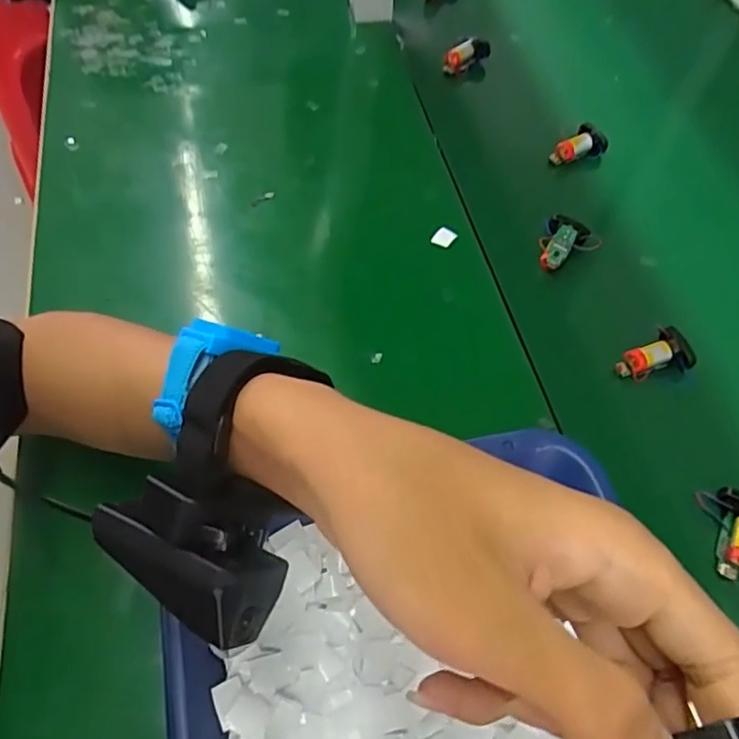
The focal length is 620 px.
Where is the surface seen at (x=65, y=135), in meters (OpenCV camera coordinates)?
(-0.261, -0.201, 0.533)

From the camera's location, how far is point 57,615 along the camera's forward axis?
32.8cm

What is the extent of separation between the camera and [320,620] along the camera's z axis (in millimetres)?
330

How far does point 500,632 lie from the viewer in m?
0.14

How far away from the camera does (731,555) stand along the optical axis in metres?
0.37

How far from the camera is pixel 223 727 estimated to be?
0.963 feet

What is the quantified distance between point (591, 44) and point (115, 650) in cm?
75.7

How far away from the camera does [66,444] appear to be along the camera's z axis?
34.2 centimetres

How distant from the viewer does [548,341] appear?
52.6 centimetres

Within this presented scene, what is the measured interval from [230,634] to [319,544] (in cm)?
16.3

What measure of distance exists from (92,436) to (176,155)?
0.31 meters

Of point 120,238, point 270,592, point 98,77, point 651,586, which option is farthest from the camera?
point 98,77

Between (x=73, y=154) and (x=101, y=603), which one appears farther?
(x=73, y=154)

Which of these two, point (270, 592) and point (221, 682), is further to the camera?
point (221, 682)

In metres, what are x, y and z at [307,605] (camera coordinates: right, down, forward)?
(-0.034, 0.128, 0.337)

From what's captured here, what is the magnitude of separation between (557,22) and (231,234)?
0.49m

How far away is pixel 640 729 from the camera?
130 mm

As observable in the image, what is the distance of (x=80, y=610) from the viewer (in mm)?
330

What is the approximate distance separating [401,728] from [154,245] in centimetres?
37.0

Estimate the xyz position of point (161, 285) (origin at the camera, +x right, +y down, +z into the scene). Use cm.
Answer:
(-16.3, -6.6, 48.8)

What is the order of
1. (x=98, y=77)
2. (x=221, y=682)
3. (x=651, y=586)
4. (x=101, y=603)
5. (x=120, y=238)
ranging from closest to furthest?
1. (x=651, y=586)
2. (x=221, y=682)
3. (x=101, y=603)
4. (x=120, y=238)
5. (x=98, y=77)

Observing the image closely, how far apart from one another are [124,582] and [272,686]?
0.10 metres

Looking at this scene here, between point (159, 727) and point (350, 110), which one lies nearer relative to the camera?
point (159, 727)
